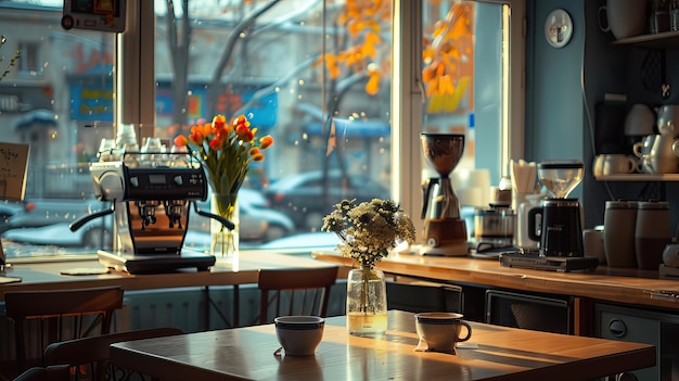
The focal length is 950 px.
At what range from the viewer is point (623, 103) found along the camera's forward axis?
15.3 ft

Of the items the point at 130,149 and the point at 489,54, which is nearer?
the point at 130,149

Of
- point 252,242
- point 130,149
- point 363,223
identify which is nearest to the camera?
point 363,223

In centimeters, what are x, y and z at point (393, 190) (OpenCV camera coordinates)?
(26, 0, 459)

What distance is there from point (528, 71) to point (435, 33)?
0.59m

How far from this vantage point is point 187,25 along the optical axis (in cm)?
401

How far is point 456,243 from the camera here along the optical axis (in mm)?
3787

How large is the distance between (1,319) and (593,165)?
275 centimetres

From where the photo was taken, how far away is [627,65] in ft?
15.5

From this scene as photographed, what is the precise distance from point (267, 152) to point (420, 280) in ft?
3.38

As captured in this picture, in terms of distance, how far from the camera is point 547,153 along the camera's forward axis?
481cm

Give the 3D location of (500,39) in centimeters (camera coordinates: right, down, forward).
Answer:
(82, -77, 488)

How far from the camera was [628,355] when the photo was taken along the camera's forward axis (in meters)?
2.11

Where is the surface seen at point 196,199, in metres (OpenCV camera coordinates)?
(-0.52, 0.03, 3.49)

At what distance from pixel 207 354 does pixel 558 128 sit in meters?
3.11

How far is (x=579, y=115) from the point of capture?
15.1ft

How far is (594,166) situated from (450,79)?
81cm

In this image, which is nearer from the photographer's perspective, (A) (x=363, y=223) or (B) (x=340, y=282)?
(A) (x=363, y=223)

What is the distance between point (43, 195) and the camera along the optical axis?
12.3ft

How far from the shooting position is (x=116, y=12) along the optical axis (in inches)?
149

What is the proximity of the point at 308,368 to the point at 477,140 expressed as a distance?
3124mm

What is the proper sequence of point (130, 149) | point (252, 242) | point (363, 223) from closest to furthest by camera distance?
point (363, 223) < point (130, 149) < point (252, 242)
